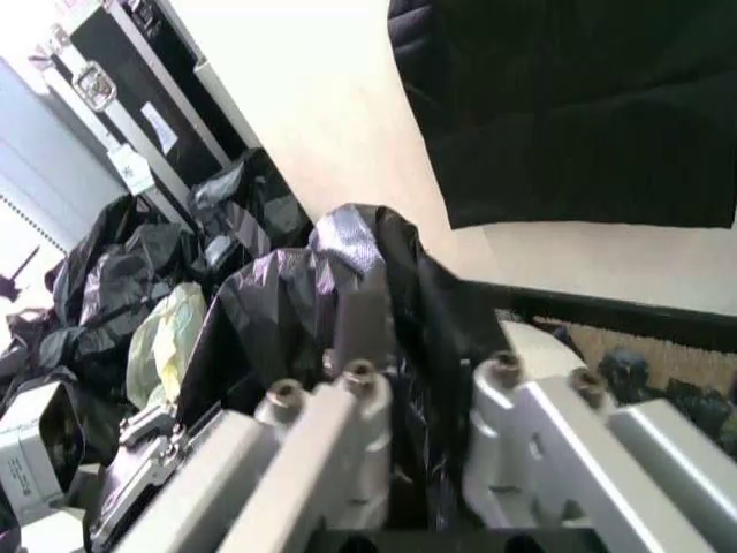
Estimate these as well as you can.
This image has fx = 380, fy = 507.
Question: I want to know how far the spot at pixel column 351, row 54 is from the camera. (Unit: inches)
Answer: 20 inches

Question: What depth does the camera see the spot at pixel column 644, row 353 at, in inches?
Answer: 21 inches

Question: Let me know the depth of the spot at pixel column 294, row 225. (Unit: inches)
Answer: 36 inches

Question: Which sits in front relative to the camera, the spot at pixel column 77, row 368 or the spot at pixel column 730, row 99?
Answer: the spot at pixel column 730, row 99

